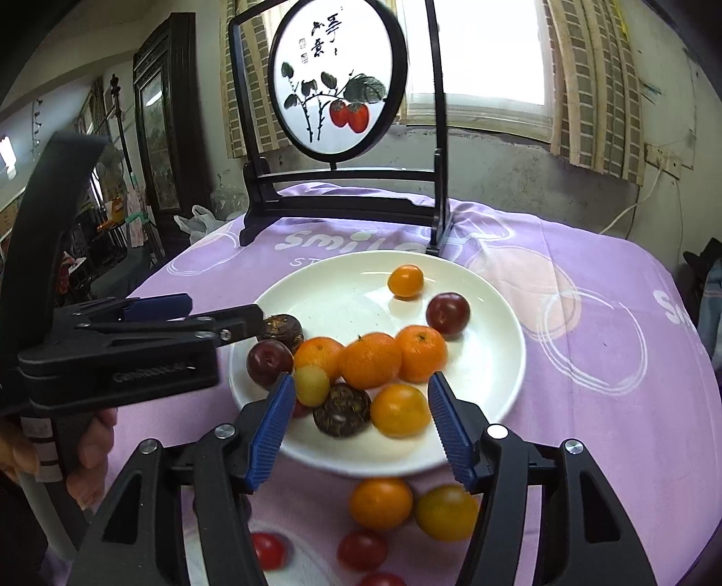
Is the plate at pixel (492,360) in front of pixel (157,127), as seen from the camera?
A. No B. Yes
B
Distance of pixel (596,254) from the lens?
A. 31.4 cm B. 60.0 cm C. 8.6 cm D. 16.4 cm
A
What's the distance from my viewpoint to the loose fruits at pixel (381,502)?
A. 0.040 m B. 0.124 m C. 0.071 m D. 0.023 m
B
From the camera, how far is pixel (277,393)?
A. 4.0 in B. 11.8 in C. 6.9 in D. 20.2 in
A
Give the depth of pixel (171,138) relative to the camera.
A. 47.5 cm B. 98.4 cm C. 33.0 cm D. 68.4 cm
B
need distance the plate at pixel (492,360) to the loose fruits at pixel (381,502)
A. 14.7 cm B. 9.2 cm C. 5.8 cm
A
